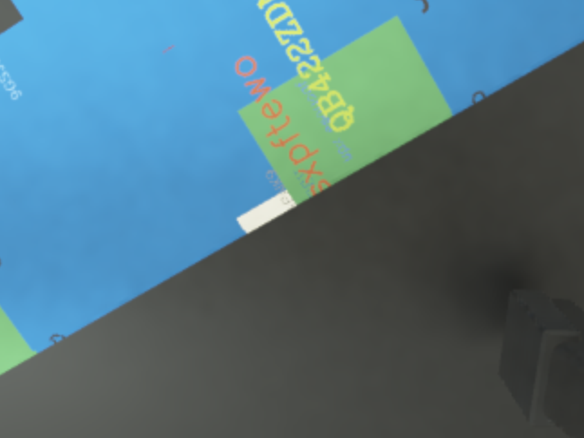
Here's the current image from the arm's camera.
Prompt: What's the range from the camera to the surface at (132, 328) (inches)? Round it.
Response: 6 in.

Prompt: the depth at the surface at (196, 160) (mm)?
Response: 130 mm.

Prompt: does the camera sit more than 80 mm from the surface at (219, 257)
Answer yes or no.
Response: Yes.

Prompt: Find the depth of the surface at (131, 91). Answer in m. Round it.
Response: 0.13 m.

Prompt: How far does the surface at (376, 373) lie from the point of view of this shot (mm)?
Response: 156 mm.

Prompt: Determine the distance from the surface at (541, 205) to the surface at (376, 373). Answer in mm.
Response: 41 mm.

